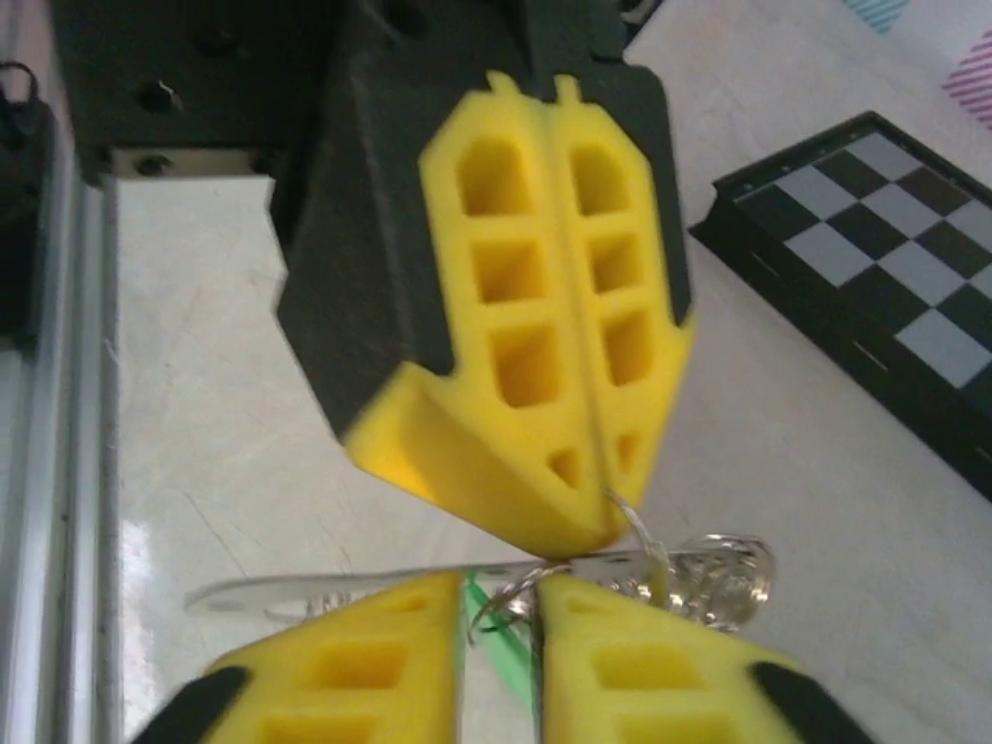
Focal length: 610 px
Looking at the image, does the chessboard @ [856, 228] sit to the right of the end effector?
yep
